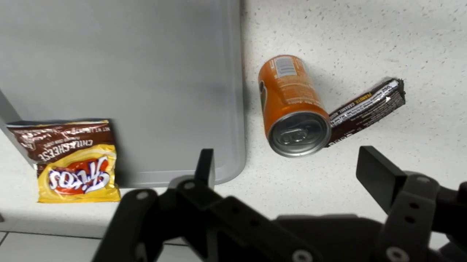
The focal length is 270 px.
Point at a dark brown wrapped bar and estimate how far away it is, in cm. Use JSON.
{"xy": [368, 109], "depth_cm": 30.8}
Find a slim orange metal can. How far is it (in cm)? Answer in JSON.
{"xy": [288, 87], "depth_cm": 23.6}
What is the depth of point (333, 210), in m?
0.48
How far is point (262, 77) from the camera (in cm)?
28.0
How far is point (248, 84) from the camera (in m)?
0.31
